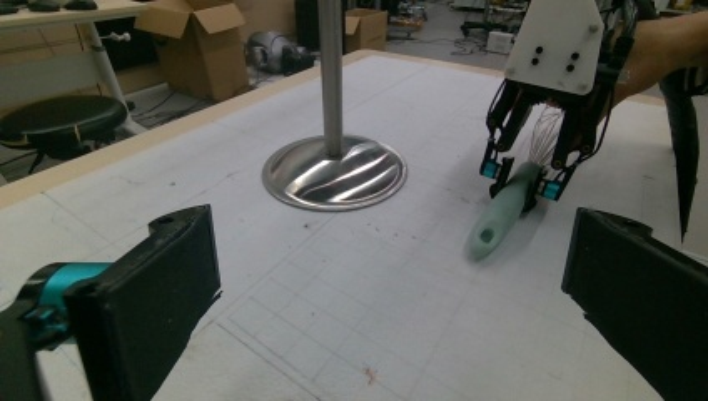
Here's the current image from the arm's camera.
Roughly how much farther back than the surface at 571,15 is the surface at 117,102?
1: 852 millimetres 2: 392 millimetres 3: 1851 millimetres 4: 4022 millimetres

1: 852 millimetres

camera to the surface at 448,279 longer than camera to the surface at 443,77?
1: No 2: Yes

1: No

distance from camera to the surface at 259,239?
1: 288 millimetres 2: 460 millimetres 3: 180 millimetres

1: 288 millimetres

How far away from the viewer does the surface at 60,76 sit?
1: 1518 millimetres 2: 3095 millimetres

1: 1518 millimetres

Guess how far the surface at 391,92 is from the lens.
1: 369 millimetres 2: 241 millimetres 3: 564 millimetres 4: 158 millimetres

3: 564 millimetres

